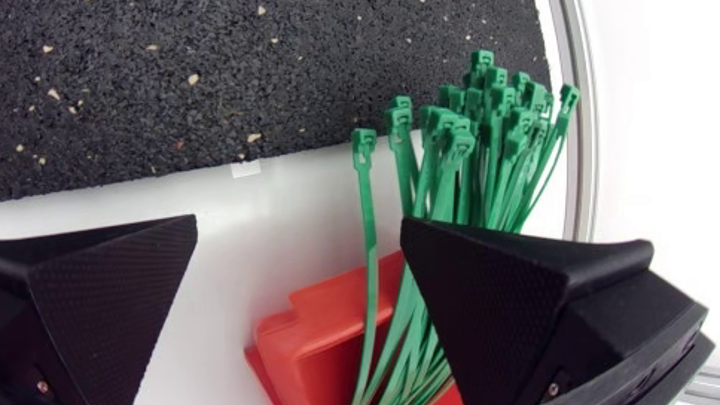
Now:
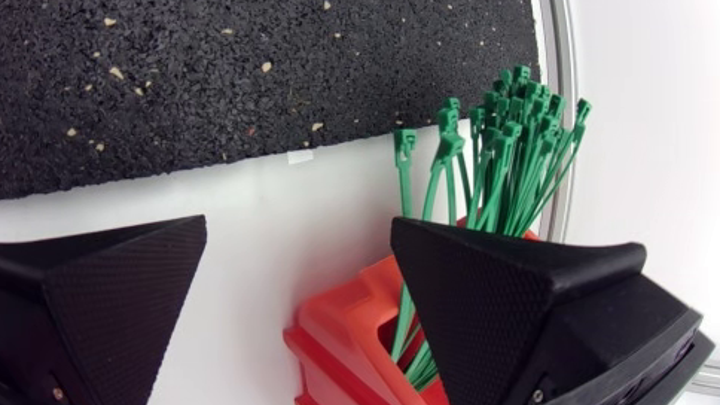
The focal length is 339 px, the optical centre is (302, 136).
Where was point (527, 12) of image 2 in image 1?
[528, 2]
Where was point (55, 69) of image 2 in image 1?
[6, 93]
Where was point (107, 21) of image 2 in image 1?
[46, 48]
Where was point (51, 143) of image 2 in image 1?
[4, 158]
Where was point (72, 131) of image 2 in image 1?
[20, 147]
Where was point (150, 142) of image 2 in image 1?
[84, 156]
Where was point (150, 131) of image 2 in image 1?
[84, 146]
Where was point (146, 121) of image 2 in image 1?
[80, 137]
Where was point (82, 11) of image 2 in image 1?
[26, 41]
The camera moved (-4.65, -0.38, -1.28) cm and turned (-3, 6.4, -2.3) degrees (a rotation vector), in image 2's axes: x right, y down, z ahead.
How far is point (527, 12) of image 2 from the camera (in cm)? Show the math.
Same point in image 1: (528, 2)
Lens distortion: too large to triangulate
Estimated depth ≈ 29.3 cm
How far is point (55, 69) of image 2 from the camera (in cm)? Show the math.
Same point in image 1: (6, 93)
Lens distortion: too large to triangulate
Estimated depth ≈ 10.2 cm
